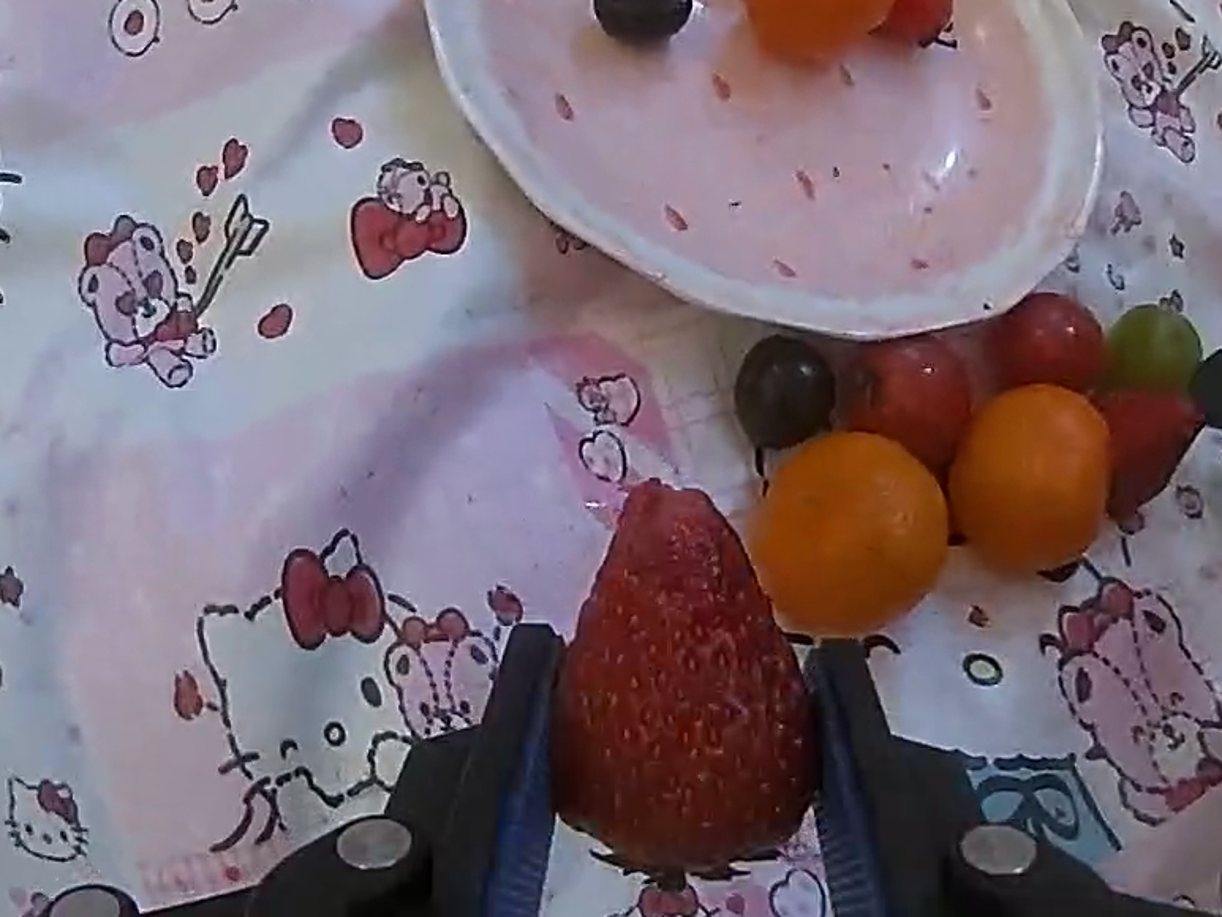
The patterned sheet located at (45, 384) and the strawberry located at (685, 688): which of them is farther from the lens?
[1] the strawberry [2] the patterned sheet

2

